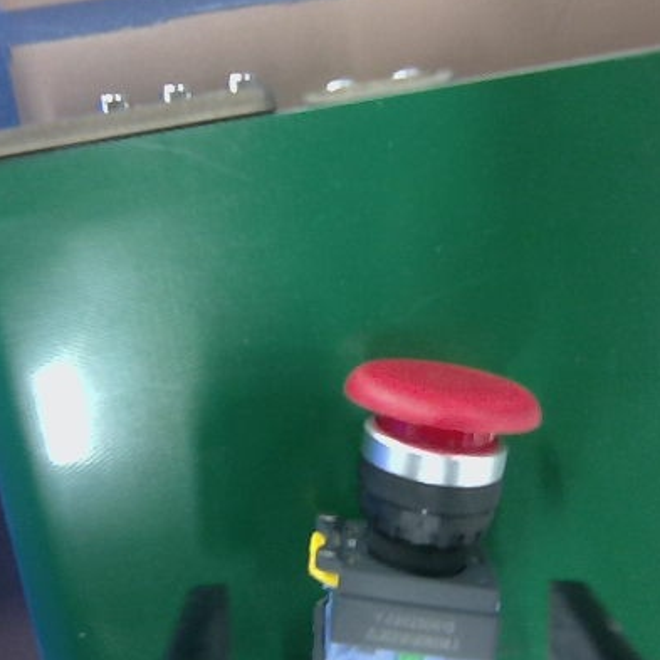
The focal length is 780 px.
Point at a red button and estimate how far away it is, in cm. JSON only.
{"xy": [432, 405], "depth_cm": 15.5}
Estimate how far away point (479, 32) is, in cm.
23.2
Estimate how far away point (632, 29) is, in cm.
23.3
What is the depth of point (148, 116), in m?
0.16
